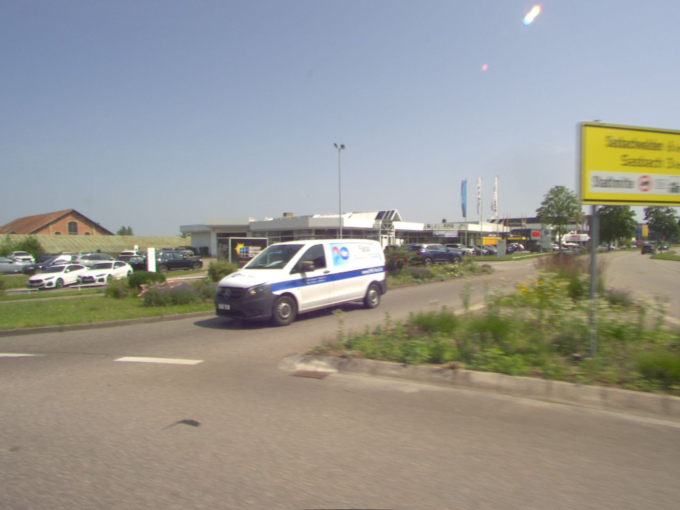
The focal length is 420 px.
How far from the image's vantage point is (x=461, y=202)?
42.1 metres

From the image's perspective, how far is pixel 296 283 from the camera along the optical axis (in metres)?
9.39

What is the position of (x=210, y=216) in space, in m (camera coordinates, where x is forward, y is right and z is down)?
(55.16, -17.00, -4.83)

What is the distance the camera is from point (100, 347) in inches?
288

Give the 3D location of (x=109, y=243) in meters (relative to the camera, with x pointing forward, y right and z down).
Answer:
(76.41, -41.72, -1.97)

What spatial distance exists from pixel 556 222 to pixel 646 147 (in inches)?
2856

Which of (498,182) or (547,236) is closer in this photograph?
(498,182)

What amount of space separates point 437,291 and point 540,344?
906 cm

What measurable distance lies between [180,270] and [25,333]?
25.2 m

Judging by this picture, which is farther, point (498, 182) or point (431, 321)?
point (498, 182)

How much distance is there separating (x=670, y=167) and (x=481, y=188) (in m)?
38.2

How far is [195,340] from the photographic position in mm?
7733

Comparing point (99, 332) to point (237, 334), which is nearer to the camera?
point (237, 334)

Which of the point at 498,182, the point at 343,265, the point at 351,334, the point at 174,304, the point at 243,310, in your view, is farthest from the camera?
the point at 498,182

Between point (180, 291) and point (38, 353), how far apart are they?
18.4 ft

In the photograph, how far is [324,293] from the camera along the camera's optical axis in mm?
10076

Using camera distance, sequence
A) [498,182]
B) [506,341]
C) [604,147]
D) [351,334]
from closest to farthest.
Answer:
1. [604,147]
2. [506,341]
3. [351,334]
4. [498,182]

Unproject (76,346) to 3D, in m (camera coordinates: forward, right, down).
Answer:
(7.50, -4.70, 1.57)

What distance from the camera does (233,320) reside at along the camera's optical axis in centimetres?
1012

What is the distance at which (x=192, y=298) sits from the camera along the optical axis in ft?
41.6

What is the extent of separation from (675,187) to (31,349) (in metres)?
10.4

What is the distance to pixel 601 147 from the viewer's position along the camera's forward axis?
5.26 metres

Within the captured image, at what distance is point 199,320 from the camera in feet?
33.5
